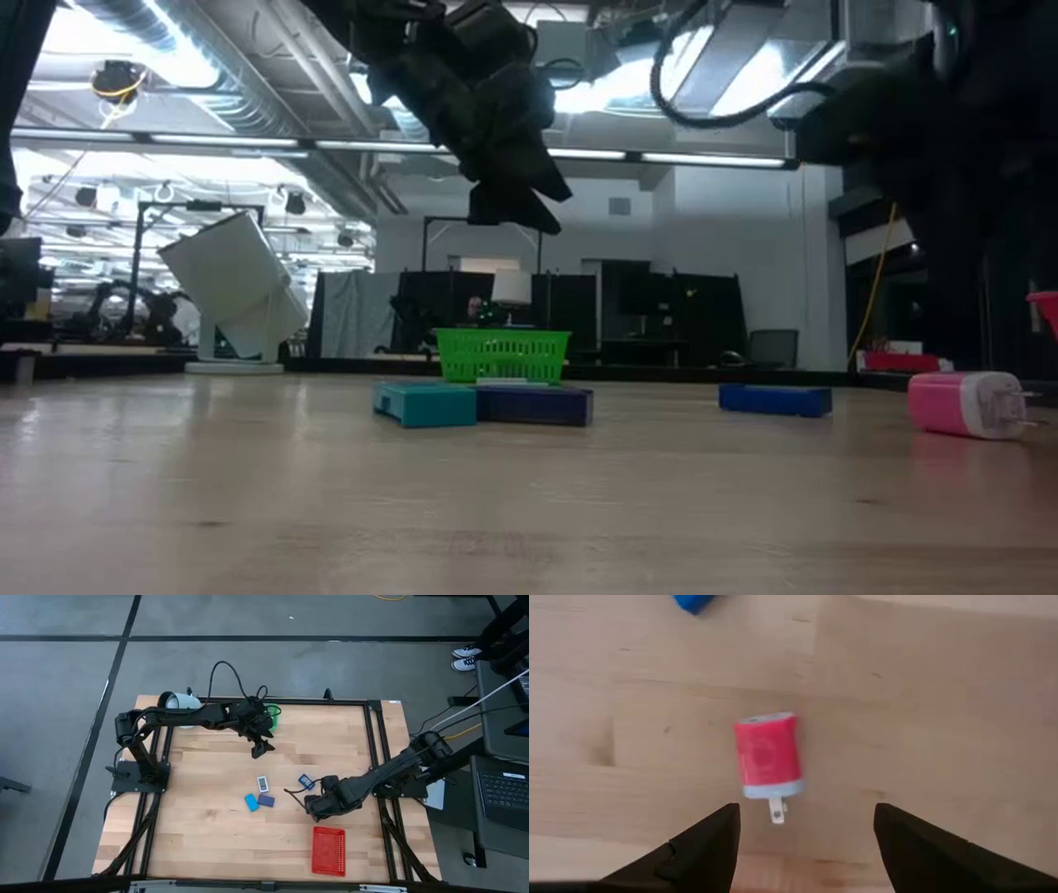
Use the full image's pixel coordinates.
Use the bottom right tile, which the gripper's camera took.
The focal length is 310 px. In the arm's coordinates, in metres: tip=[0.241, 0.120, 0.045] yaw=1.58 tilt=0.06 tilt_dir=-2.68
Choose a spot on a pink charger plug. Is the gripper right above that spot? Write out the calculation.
Pink charger plug: at (767, 756)
Going straight down, the gripper lands at: (805, 764)
Gap right in the picture ≈ -0.018 m
Gap up in the picture ≈ 0.012 m
Picture right, in the arm's axes = (cos(yaw), sin(yaw)) = (cos(1.58), sin(1.58)) = (-0.009, 1.000)
Picture up, in the arm's axes = (-sin(yaw), cos(yaw)) = (-1.000, -0.009)
Move = gap right × picture right + gap up × picture up = -0.018 × (-0.009, 1.000) + 0.012 × (-1.000, -0.009) = (-0.012, -0.018) m
New position = tip + move = (0.241, 0.120) + (-0.012, -0.018) = (0.229, 0.102) m
Distance to move = √((-0.012)² + (-0.018)²) = 0.022 m
Lined up (within 0.02 m)? 0.022 ≥ 0.02, so no
